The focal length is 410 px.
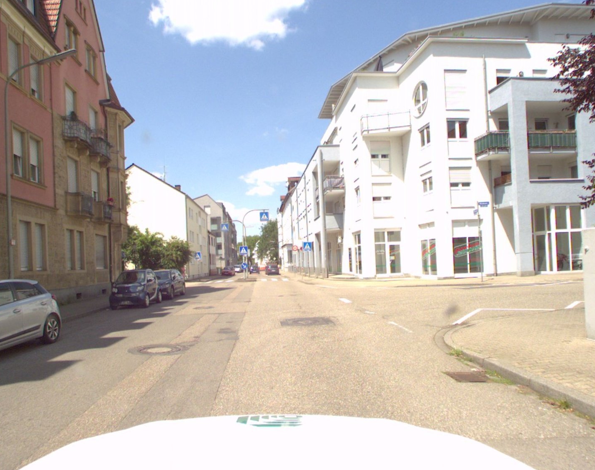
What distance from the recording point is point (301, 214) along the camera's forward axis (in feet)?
152

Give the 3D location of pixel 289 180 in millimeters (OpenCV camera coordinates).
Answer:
(-1413, -7617, 58977)

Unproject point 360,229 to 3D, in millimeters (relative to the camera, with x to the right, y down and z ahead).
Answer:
(4188, -286, 28284)

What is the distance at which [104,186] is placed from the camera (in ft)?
72.6

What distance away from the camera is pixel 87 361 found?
250 inches

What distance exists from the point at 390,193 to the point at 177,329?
21041 mm

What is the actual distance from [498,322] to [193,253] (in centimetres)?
3728

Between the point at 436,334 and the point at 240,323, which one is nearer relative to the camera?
the point at 436,334

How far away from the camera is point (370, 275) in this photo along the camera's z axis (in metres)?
27.2

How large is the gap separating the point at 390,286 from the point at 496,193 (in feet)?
29.2

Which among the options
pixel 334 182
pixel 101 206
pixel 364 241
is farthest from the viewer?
pixel 334 182

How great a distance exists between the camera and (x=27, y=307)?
758 cm

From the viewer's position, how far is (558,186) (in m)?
23.3

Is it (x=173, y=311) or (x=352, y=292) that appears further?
(x=352, y=292)

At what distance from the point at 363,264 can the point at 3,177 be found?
20.7 metres

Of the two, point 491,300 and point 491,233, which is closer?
point 491,300

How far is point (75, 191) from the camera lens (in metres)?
18.8

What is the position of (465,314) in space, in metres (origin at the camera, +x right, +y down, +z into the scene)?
(4.14, 1.98, 10.43)

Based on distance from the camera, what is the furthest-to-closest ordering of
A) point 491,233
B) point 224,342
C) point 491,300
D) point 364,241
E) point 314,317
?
point 364,241
point 491,233
point 491,300
point 314,317
point 224,342

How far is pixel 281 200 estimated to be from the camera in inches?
3021

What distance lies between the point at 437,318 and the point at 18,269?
45.3ft

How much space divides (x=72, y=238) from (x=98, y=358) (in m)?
13.6

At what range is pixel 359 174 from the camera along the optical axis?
28.1 meters
